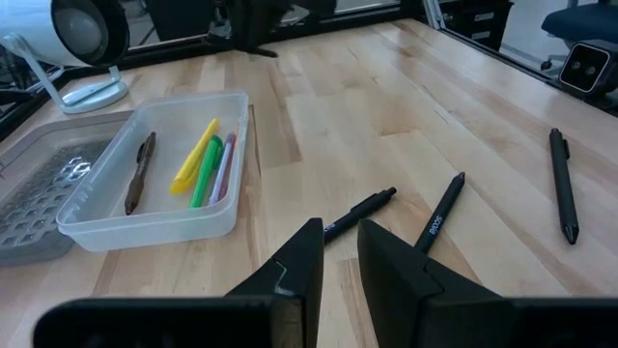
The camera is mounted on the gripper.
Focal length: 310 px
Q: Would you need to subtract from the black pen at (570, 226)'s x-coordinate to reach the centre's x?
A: yes
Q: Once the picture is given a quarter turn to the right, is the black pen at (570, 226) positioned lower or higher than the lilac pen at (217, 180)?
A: lower
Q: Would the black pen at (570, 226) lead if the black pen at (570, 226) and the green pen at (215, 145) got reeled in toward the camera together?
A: yes
